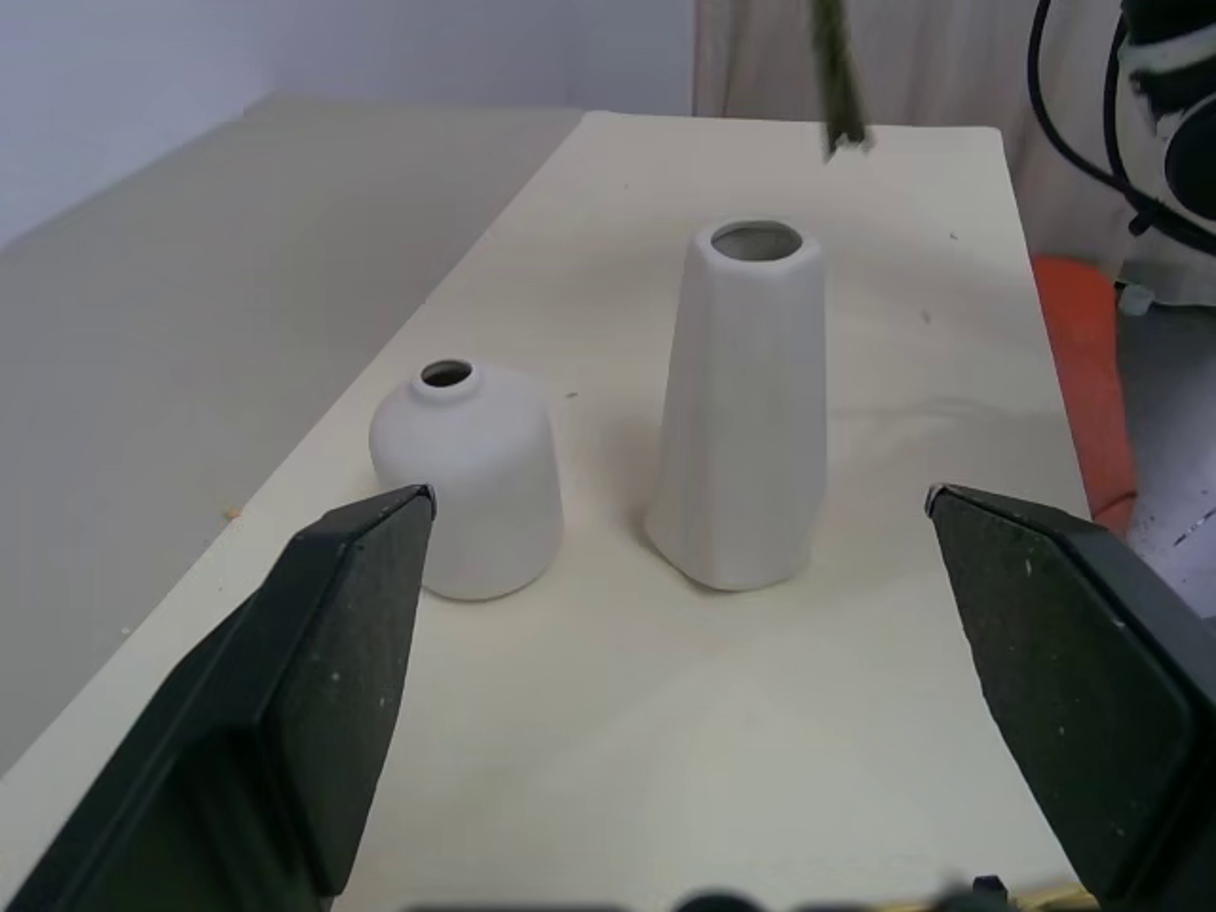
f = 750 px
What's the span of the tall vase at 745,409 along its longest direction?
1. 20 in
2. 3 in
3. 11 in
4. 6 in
4. 6 in

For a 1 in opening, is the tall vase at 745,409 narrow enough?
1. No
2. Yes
1. No

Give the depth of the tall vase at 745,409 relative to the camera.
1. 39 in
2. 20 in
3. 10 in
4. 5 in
3. 10 in

